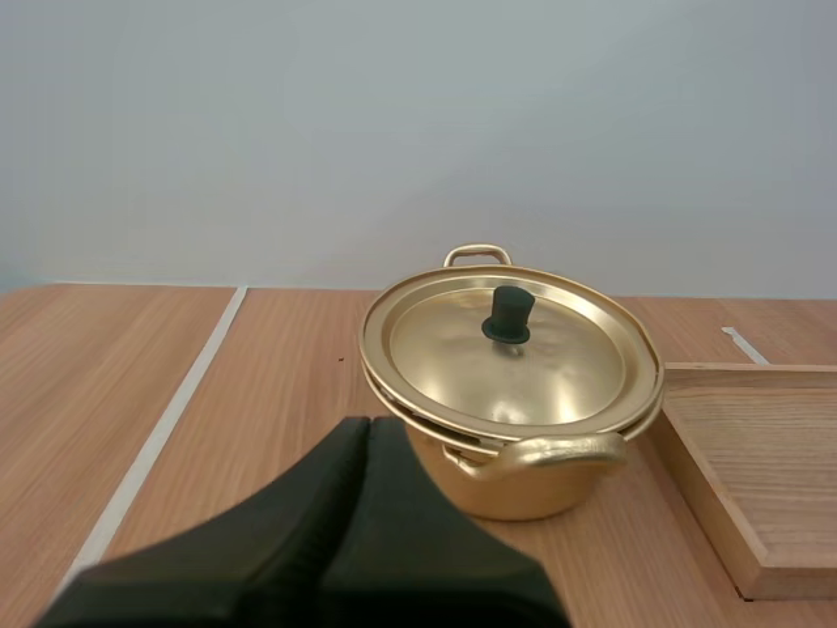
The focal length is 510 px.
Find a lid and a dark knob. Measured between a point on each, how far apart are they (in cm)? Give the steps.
Lid: pixel (504, 352), depth ≈ 27.4 cm
Dark knob: pixel (513, 304), depth ≈ 27.3 cm
Offset across the image ≈ 2.6 cm
Depth offset = 27.4 − 27.3 = 0.1 cm
Straight-line distance = √(offset across the image² + depth offset²) = √(2.6² + 0.1²) = 2.6 cm
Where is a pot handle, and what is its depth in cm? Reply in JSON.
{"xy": [606, 450], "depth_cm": 19.8}
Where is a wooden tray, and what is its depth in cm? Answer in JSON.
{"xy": [746, 432], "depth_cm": 32.7}
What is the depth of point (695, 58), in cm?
40.1
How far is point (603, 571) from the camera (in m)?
0.248
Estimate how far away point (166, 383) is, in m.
0.358
